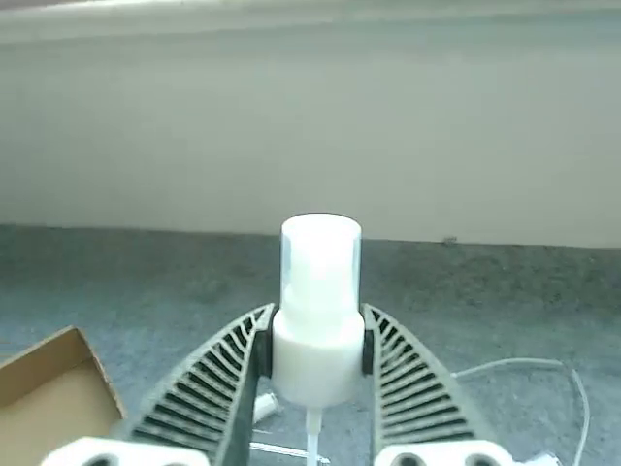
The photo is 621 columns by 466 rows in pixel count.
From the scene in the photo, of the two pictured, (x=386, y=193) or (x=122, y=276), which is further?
(x=122, y=276)

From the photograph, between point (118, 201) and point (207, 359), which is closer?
point (207, 359)

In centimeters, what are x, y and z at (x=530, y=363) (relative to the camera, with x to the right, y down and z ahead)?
(17.3, 10.8, 36.4)

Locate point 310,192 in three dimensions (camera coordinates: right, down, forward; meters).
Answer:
(-0.012, -0.045, 0.485)

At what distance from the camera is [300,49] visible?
38.9cm

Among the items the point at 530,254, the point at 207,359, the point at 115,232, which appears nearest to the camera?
the point at 207,359

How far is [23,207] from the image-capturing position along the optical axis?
596 mm

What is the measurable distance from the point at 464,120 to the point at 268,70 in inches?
7.32

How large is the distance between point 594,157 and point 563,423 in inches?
9.15

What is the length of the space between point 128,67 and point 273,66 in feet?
0.489

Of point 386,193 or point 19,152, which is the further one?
point 19,152

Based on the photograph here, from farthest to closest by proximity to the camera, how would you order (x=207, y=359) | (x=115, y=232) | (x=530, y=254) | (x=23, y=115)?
(x=115, y=232) → (x=23, y=115) → (x=530, y=254) → (x=207, y=359)

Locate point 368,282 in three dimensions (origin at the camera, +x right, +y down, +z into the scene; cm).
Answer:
(4.9, 5.2, 45.6)

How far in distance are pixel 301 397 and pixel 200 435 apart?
0.132 ft

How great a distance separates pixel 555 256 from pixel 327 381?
0.413 m

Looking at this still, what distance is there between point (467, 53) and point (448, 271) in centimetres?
20.9

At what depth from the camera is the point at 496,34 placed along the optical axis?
1.147 ft

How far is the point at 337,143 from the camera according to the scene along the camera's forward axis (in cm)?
44.0

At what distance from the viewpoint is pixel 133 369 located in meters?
0.407

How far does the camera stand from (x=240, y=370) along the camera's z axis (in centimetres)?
10.1

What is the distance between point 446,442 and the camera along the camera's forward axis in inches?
3.17

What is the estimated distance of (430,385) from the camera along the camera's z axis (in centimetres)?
9.4

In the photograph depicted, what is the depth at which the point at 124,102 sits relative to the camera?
0.460 m
